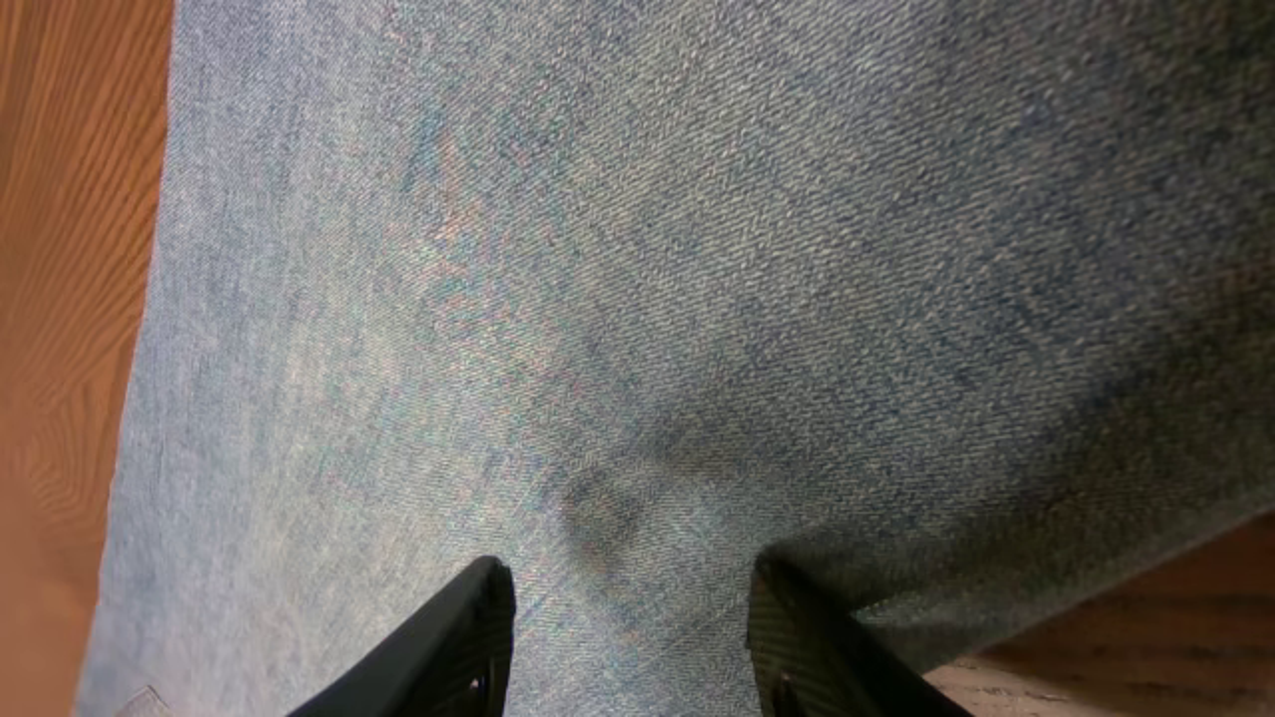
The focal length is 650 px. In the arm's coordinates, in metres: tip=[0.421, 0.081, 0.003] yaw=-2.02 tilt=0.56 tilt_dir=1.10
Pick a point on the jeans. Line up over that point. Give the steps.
Jeans: pixel (698, 261)
Spot straight below the gripper: (674, 542)
Gap right in the picture ≈ 0.002 m
Gap up in the picture ≈ 0.047 m
Picture right, in the arm's axes = (cos(yaw), sin(yaw)) = (cos(-2.02), sin(-2.02)) = (-0.434, -0.901)
Picture up, in the arm's axes = (-sin(yaw), cos(yaw)) = (0.901, -0.434)
Move = gap right × picture right + gap up × picture up = 0.002 × (-0.434, -0.901) + 0.047 × (0.901, -0.434) = (0.041, -0.022) m
New position = tip + move = (0.421, 0.081) + (0.041, -0.022) = (0.462, 0.059) m
Length of the move = √(0.041² + (-0.022)²) = 0.047 m
Lined up already (within 0.02 m)? 0.047 ≥ 0.02, so no
